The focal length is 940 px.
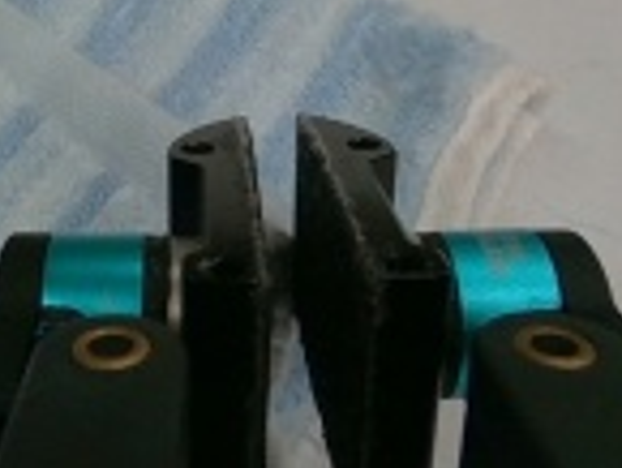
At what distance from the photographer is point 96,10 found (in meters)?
0.168

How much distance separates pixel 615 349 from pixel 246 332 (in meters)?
0.028

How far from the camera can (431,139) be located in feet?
0.529

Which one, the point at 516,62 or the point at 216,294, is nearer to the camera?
the point at 216,294

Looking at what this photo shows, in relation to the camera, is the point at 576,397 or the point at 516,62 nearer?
the point at 576,397

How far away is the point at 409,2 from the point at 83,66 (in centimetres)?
6.9

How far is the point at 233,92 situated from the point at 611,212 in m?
0.068

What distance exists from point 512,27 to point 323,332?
114 mm

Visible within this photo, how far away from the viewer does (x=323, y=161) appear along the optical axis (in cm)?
9.5

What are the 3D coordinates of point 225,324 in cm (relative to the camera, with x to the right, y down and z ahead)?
(-0.7, 0.7, 7.9)

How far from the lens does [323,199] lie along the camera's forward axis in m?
0.094

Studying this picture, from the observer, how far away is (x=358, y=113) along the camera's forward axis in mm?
163

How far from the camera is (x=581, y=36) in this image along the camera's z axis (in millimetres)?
188

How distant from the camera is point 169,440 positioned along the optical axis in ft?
0.196

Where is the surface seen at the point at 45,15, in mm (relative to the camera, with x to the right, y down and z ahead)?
(-50, -41, 167)

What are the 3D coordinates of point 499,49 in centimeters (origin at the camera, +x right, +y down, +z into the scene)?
(3.3, -3.4, 17.3)

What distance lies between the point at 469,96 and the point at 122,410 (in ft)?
0.384

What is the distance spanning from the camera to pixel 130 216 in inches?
5.87

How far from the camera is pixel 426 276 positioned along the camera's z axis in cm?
7.9

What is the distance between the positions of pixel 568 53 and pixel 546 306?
0.115m
